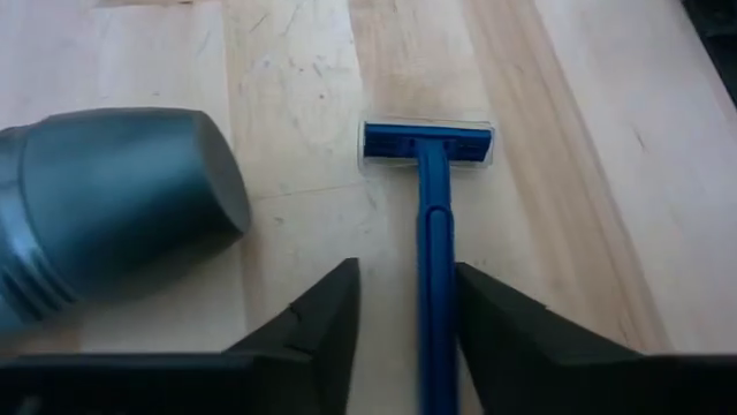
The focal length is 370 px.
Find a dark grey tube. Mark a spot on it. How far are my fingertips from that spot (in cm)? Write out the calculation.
Where the fingertips would meet: at (406, 276), depth ≈ 11.0 cm
Dark grey tube: at (123, 202), depth ≈ 7.0 cm
Ahead = object depth - fingertip depth = 7.0 - 11.0 = -4.0 cm
Right of the fingertips ≈ -5.7 cm
Down from the fingertips ≈ -2.1 cm
Total distance = sqrt(ahead^2 + right^2 + down^2) = sqrt((-4.0)^2 + (-5.7)^2 + (-2.1)^2) = 7.3 cm
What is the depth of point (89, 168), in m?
0.07
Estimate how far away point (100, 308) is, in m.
0.10
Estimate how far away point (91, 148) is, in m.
0.07
